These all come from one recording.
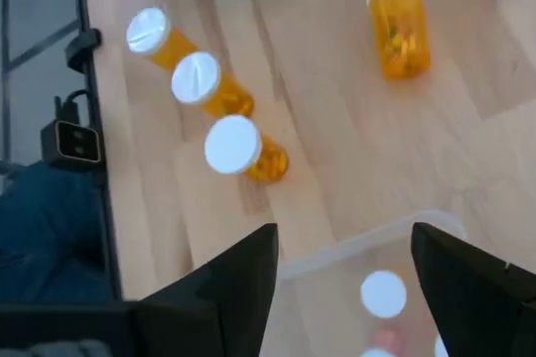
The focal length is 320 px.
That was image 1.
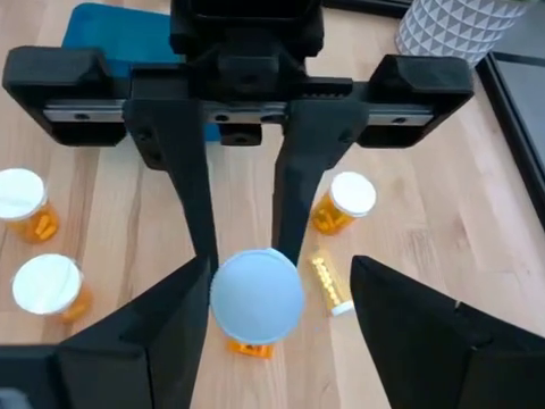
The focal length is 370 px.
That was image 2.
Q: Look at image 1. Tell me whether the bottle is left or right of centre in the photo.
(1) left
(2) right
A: (2) right
